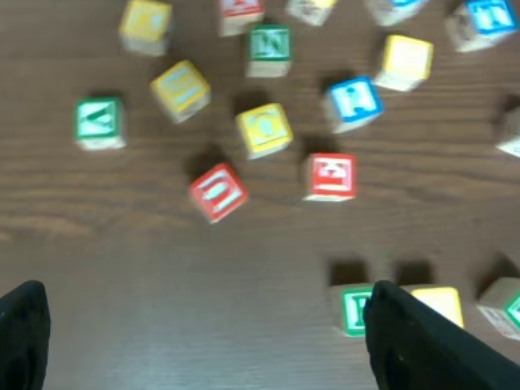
Side to side, the width of the yellow block at 144,23 is about 3.5 cm.
Measured in 3D, the distance from the wooden cube at 516,306 to the yellow block at 144,23 is 32.2 cm.
The yellow block at 144,23 sits 33.3 cm from the camera.
